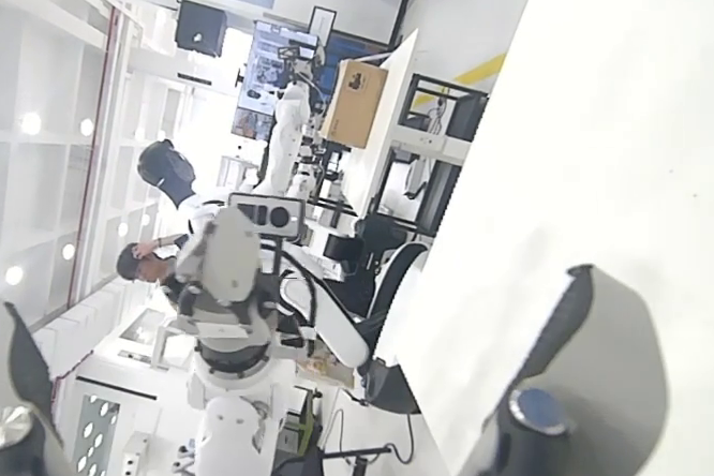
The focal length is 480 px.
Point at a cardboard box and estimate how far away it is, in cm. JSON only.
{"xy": [359, 88], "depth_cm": 175.5}
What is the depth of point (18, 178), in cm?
454.5
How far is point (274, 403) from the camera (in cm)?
47.3
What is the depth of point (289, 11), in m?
4.43
